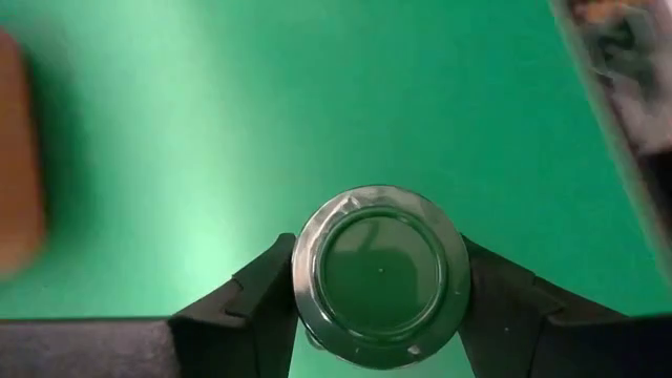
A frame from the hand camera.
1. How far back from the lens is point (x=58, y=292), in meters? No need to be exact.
0.23 meters
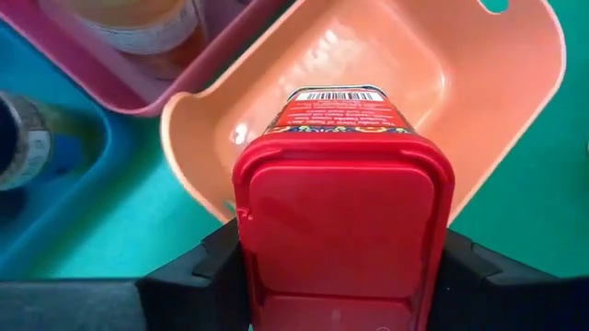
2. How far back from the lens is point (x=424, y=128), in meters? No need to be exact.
0.23 meters
